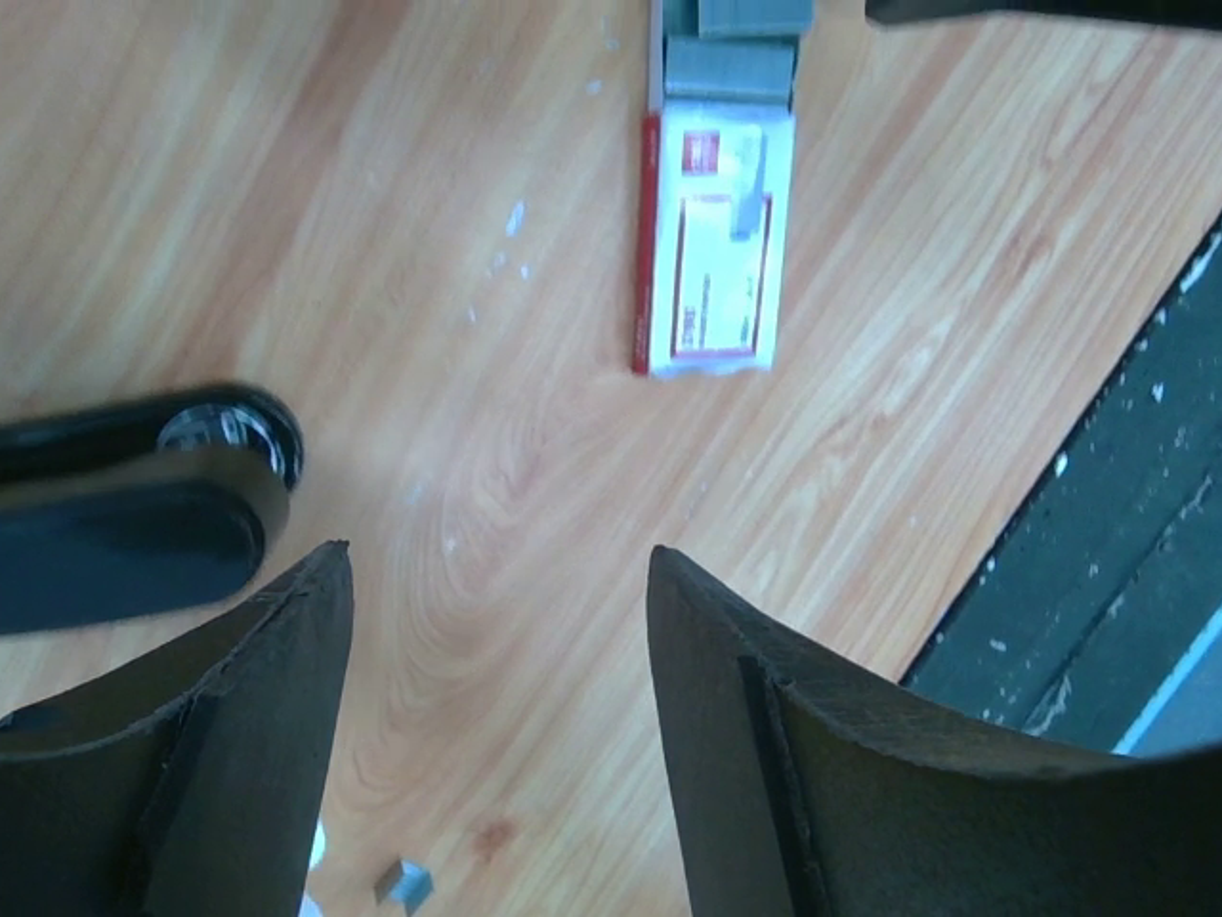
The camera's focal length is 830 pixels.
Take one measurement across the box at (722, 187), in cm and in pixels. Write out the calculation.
Physical size ≈ 4.0 cm
Edge pixels: (642, 183), (787, 191)
Apparent size = √((787 − 642)² + (191 − 183)²) = 145 px
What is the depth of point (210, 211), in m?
0.194
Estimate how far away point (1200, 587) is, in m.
0.323
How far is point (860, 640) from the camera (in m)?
0.292
